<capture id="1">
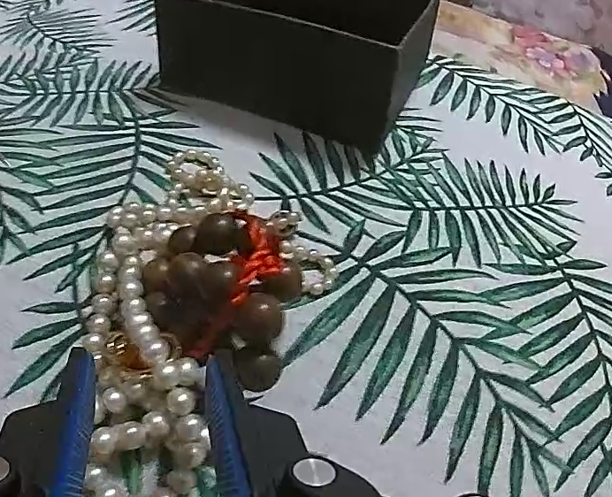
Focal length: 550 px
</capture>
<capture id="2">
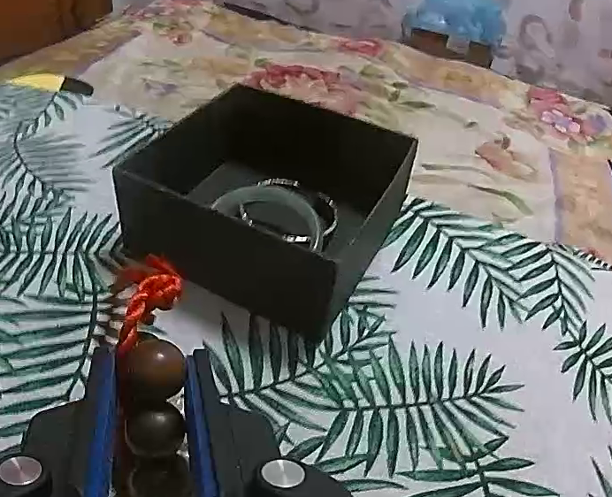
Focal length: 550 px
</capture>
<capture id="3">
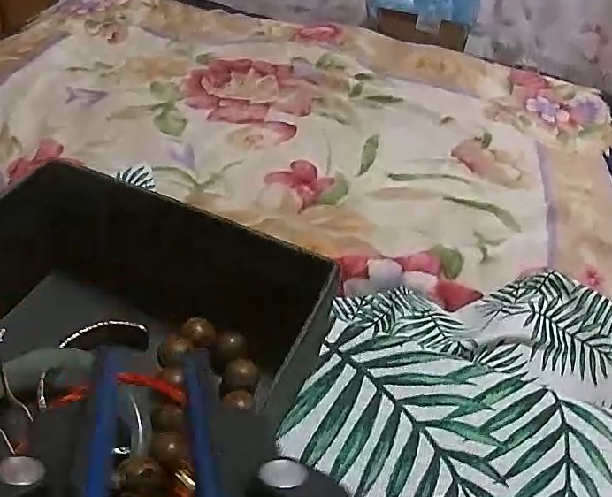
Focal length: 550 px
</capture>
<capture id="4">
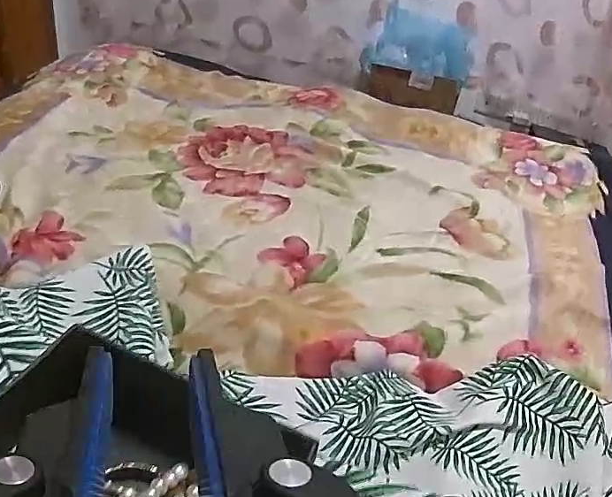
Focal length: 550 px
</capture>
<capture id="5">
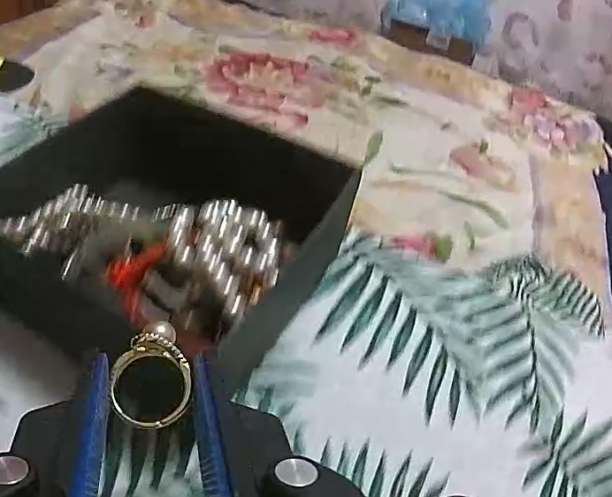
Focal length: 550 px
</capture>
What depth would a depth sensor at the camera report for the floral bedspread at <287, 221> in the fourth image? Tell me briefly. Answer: Depth: 35.8 inches.
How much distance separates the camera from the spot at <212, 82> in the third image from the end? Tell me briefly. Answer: About 39.9 inches.
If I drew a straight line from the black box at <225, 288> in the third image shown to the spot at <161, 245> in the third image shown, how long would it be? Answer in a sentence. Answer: The distance is about 1.2 inches.
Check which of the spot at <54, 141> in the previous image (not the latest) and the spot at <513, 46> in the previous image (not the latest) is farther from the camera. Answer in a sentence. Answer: My answer is the spot at <513, 46> in the previous image (not the latest).
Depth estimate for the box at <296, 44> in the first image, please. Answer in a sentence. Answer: It's about 9.4 inches away.
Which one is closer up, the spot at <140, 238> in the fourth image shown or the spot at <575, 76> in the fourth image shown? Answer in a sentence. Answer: I'd say the spot at <140, 238> in the fourth image shown.
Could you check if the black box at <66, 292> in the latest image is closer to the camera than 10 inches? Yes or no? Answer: Yes
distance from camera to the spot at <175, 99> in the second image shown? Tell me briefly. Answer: Depth: 41.5 inches.
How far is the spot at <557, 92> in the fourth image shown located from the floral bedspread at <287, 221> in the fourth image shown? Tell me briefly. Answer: roughly 54.4 inches
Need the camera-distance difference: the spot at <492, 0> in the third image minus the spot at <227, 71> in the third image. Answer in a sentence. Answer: The gap is 25.1 inches.
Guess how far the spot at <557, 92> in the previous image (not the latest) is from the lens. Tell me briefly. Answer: Approximately 69.6 inches.
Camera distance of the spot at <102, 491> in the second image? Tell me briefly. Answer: 2.9 inches or so.
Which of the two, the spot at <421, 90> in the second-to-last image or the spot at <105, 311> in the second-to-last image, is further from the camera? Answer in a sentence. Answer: That would be the spot at <421, 90> in the second-to-last image.
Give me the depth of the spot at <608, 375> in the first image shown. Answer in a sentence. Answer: I'd say 7.4 inches.
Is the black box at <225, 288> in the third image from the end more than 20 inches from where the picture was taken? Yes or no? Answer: No
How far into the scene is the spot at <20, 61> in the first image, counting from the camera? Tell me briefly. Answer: Somewhere near 11.7 inches.
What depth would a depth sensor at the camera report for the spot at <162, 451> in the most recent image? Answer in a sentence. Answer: The camera is 7.4 inches from the spot at <162, 451> in the most recent image.
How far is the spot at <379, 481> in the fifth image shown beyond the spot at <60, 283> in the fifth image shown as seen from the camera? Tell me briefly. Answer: by 1.1 inches
